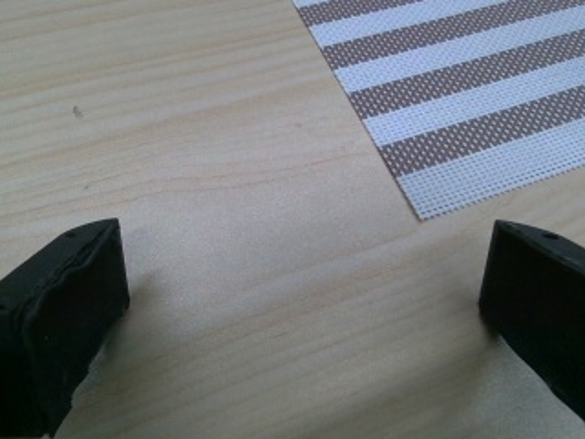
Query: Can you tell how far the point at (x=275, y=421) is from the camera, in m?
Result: 0.087 m.
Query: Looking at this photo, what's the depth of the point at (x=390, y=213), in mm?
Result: 112 mm.
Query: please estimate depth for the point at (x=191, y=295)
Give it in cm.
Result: 9.8 cm.
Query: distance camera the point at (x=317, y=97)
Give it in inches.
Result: 5.1 in.
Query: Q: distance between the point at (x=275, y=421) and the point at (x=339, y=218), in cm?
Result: 5.3 cm.
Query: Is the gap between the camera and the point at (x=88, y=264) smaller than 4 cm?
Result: No.
